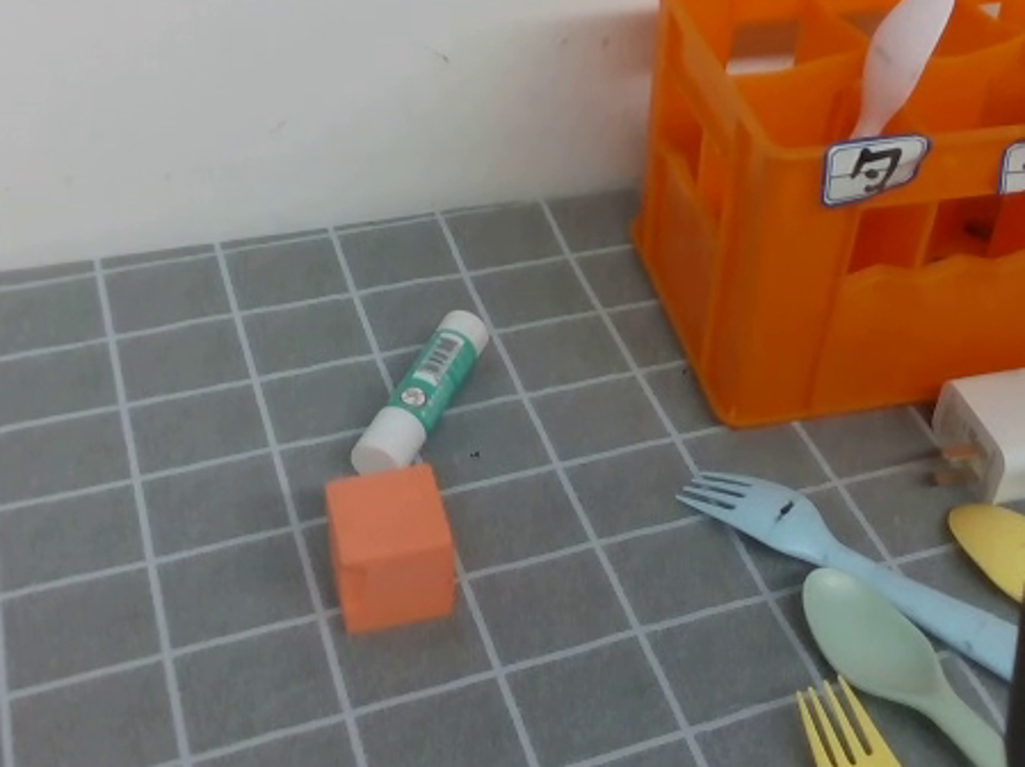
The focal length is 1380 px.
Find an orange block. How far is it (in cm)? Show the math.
Position in the image: (391, 535)
Opposite edges: (379, 474), (404, 622)
Span in pixels = sqrt((404 - 379)^2 + (622 - 474)^2) = 150 px
Actual span: about 5.1 cm
Depth = focal length * actual span / span in pixels = 1380 * 5.1 / 150 = 46.9 cm
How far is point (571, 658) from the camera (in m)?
0.465
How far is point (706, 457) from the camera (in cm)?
54.3
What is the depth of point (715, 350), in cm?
54.8
